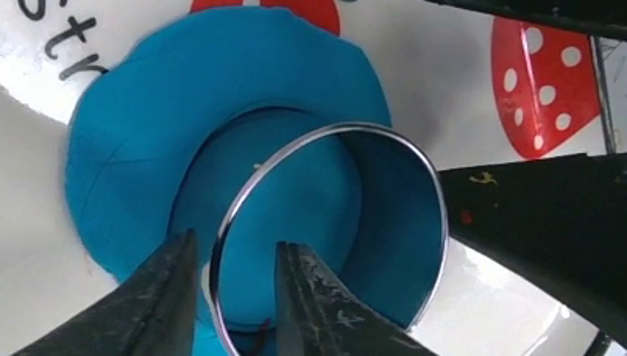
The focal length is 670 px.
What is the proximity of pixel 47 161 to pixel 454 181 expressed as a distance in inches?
4.86

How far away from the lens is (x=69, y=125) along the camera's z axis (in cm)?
15.3

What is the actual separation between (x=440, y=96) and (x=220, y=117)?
8.3cm

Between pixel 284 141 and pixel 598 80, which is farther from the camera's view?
pixel 598 80

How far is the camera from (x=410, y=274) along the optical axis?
193mm

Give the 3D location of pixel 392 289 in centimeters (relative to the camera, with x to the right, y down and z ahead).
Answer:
(2.2, 3.2, 19.6)

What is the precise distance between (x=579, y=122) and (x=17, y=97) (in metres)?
0.203

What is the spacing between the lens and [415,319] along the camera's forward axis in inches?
7.36

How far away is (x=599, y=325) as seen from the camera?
191mm

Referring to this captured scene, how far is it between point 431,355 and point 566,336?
0.797 ft

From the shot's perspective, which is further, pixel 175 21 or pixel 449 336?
pixel 449 336

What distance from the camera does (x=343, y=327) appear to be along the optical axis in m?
0.093

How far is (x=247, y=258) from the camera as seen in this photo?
18.8 centimetres

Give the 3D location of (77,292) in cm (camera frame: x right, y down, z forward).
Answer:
(-6.0, 2.9, 16.4)

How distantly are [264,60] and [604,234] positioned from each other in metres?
0.107

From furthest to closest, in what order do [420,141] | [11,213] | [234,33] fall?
[420,141] → [234,33] → [11,213]

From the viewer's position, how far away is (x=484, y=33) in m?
0.228

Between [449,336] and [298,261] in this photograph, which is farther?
[449,336]

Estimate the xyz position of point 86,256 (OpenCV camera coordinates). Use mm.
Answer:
(-57, 20, 163)

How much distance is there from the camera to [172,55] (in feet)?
0.530

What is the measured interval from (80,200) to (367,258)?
0.089 metres

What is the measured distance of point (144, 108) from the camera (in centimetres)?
16.0

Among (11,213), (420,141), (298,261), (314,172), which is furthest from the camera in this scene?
(420,141)
